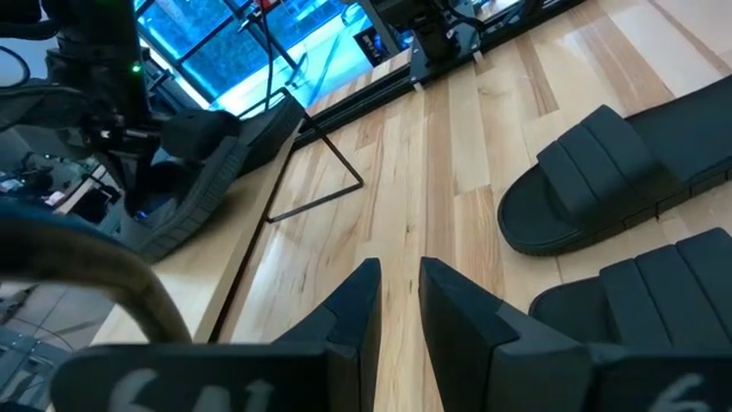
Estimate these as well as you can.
| forward reach from the gripper tips to the black slide at (623, 167) | 0.158 metres. |
| lateral correction for the black slide at (623, 167) | Right. |
